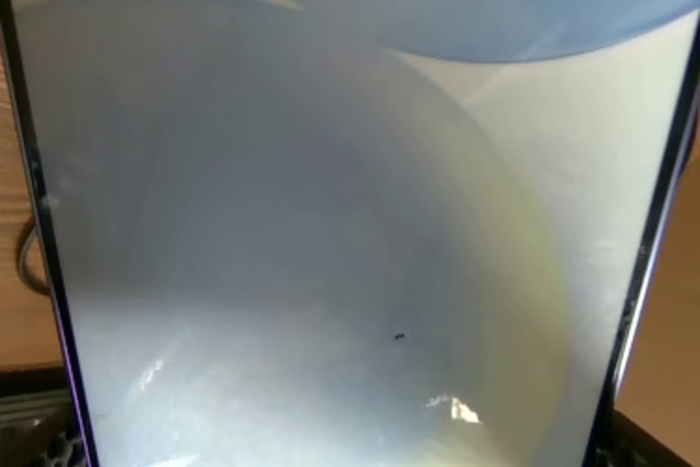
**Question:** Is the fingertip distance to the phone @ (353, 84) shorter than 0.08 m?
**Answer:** Yep

